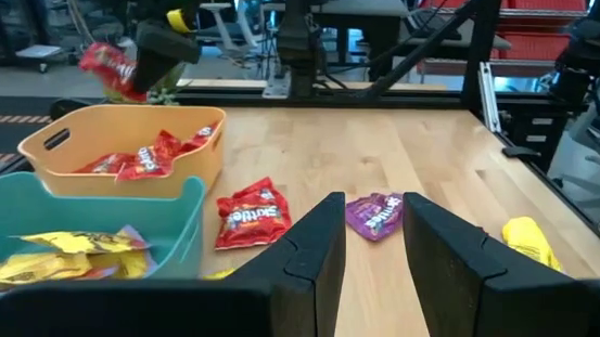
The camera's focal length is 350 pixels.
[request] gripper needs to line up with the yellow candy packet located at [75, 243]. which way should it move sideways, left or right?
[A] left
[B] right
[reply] [A] left
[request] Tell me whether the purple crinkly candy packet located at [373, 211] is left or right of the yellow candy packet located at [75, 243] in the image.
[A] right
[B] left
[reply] [A] right
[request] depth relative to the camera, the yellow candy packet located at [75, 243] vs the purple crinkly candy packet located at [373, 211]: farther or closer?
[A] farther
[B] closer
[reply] [B] closer
